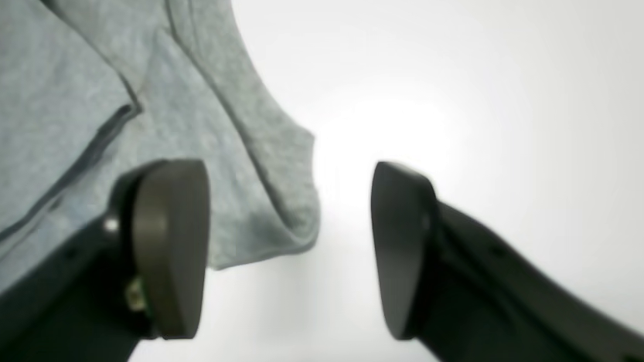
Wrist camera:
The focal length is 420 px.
point 259,14 distance from viewpoint: 20.0 centimetres.
point 632,231 ↔ point 614,211 distance: 1.0 centimetres.
relative depth point 212,255 wrt point 632,231: 2.9 centimetres.
d(point 526,61, point 216,136): 12.9 centimetres.
